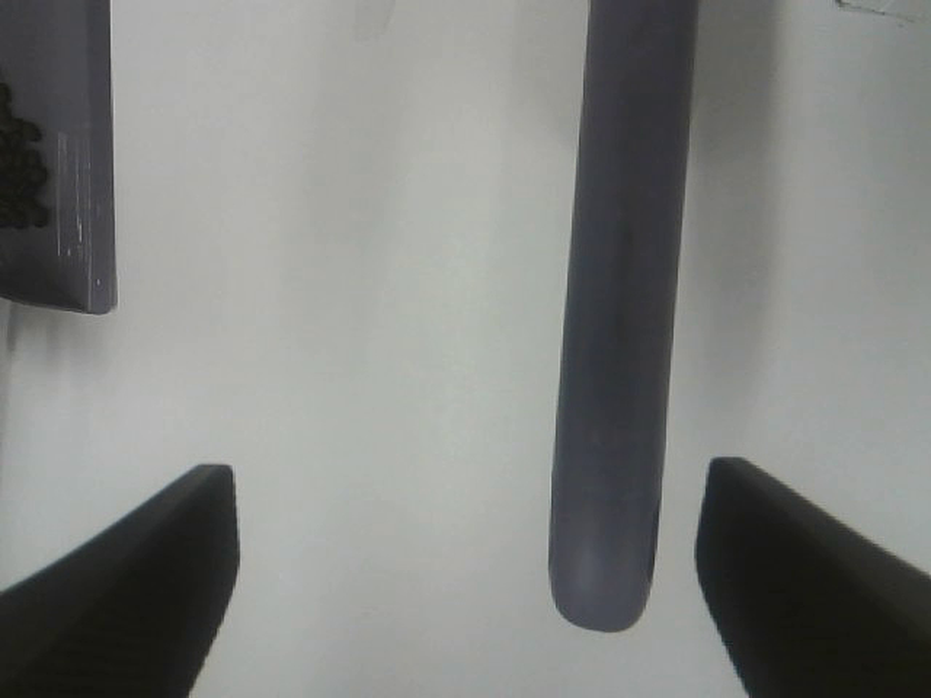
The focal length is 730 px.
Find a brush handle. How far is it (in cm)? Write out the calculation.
Pixel: (637, 61)
Endpoints: (567, 309), (673, 317)
Apparent size = sqrt((673 - 567)^2 + (317 - 309)^2) = 106 px
True size: about 2.6 cm
Depth = focal length * true size / apparent size = 730 * 2.6 / 106 = 17.9 cm
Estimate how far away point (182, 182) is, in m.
0.352
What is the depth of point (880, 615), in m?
0.075
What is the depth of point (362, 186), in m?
0.329
